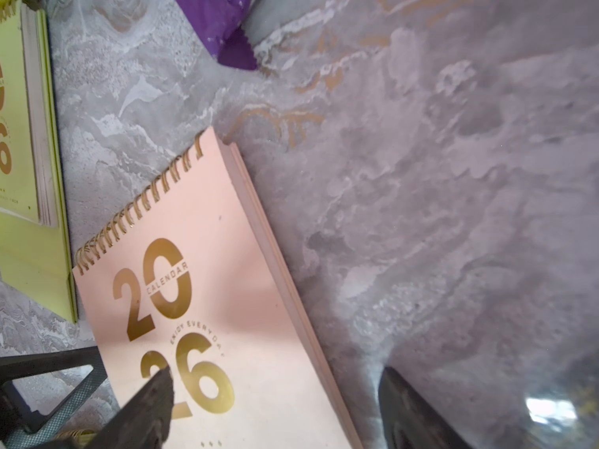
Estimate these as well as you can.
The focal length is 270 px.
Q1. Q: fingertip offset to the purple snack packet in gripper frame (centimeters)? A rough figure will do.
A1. 2 centimetres to the left, 11 centimetres up and 4 centimetres forward, gripper frame.

